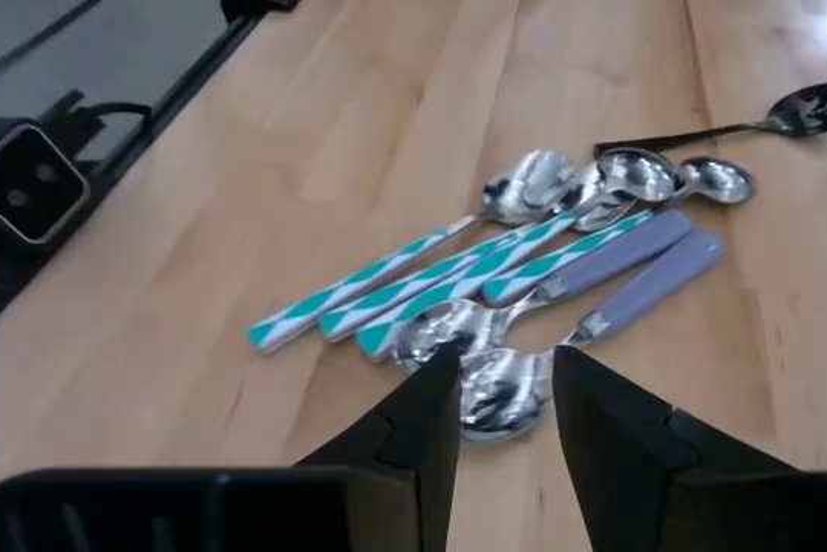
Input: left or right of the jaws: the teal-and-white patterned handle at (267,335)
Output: left
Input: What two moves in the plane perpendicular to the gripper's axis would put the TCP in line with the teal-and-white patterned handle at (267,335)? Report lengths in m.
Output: left by 0.096, down by 0.040
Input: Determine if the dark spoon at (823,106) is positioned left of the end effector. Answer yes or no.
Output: No
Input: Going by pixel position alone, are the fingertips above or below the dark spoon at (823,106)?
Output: Below
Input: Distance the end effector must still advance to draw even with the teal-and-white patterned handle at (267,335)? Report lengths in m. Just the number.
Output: 0.091
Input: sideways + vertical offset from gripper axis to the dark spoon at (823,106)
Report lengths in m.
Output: right by 0.204, up by 0.049
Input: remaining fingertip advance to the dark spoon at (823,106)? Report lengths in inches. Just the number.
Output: 8.7
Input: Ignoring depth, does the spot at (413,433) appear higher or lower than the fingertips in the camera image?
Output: Lower
